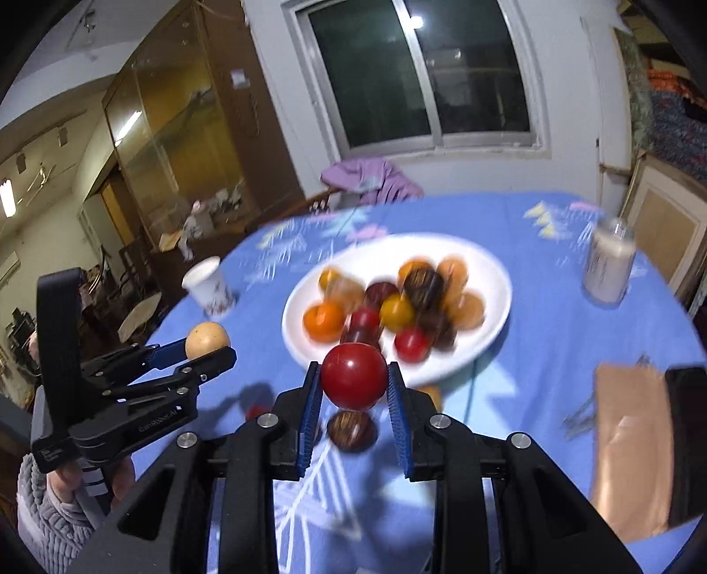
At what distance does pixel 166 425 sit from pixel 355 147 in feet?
5.28

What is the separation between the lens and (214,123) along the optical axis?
0.95 meters

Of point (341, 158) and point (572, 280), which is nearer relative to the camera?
point (572, 280)

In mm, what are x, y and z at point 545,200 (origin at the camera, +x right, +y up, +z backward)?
(405, 216, -447)

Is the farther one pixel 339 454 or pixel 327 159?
pixel 327 159

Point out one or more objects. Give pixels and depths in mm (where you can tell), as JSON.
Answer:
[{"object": "brown paper bag", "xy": [632, 446]}, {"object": "red fruit", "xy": [354, 375], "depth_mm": 113}, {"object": "tan fruit", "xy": [207, 339], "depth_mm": 191}, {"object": "plate", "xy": [496, 273], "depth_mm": 280}]

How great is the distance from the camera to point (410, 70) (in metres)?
1.00

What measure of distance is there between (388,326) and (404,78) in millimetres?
1429

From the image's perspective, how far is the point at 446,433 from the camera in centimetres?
7.1

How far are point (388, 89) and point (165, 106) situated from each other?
1.24m

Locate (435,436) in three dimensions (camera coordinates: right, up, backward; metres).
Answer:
(0.024, -0.041, -0.073)

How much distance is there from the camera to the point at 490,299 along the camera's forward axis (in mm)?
270

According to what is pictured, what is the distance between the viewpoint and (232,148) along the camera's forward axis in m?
1.01

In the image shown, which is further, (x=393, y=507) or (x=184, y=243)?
(x=184, y=243)

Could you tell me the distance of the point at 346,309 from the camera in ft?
0.99

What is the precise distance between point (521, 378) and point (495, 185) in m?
1.27

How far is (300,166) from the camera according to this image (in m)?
1.42

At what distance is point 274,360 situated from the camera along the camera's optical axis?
309 millimetres
